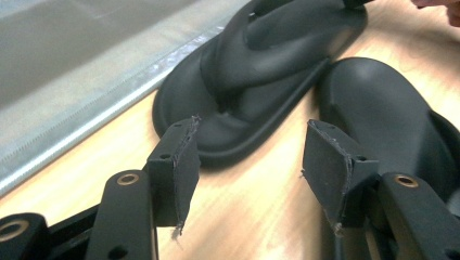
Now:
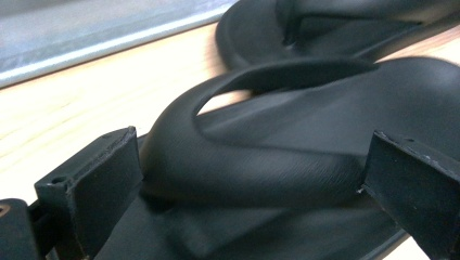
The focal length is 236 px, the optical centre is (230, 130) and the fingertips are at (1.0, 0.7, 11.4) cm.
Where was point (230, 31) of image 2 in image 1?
[164, 110]
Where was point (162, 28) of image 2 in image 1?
[109, 112]
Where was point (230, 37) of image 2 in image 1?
[164, 115]
